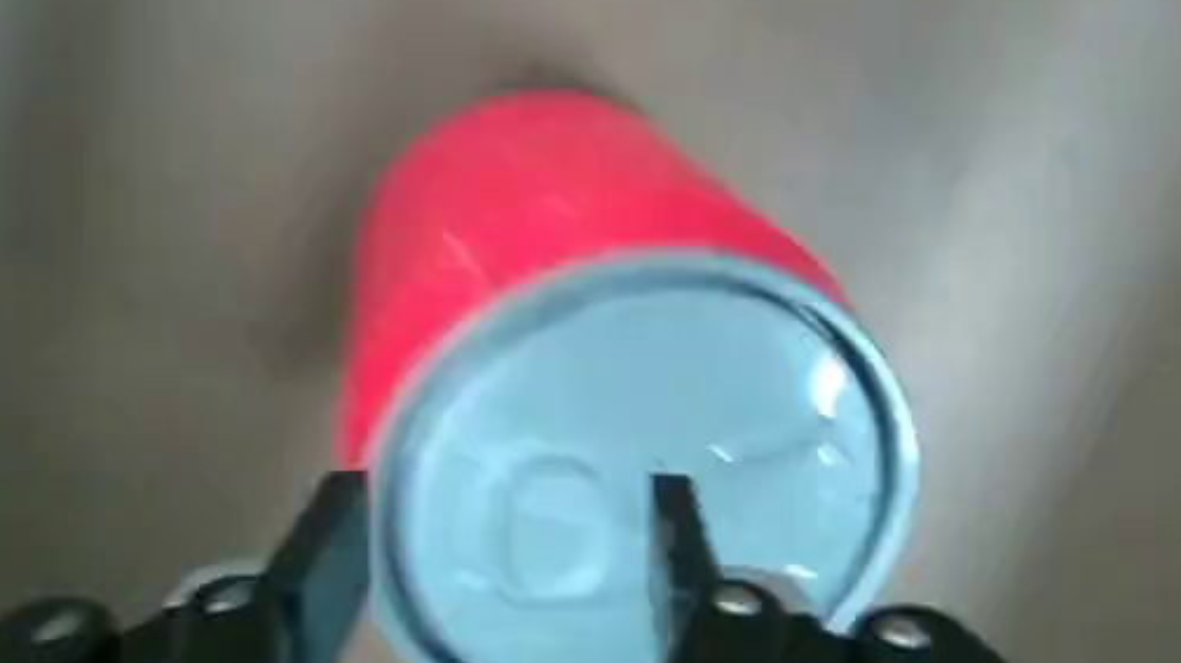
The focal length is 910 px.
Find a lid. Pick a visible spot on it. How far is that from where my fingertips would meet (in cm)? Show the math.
Where the fingertips would meet: at (511, 516), depth ≈ 15.6 cm
Lid: at (713, 371), depth ≈ 26.7 cm
Ahead = object depth - fingertip depth = 26.7 - 15.6 = 11.1 cm
Right of the fingertips ≈ 5.3 cm
Down from the fingertips ≈ -0.7 cm
Distance = √(ahead² + right² + down²) = √(11.1² + 5.3² + (-0.7)²) = 12.3 cm
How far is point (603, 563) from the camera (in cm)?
27.7
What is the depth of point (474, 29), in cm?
42.9
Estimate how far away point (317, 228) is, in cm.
44.3
